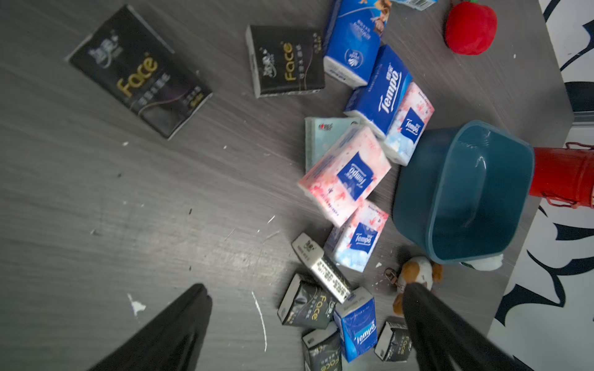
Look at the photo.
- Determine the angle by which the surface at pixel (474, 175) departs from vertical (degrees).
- 82°
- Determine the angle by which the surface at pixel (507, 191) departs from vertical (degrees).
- 14°
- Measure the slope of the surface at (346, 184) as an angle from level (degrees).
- 5°
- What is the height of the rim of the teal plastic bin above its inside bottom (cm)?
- 6.1 cm
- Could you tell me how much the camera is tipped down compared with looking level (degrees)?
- 62°
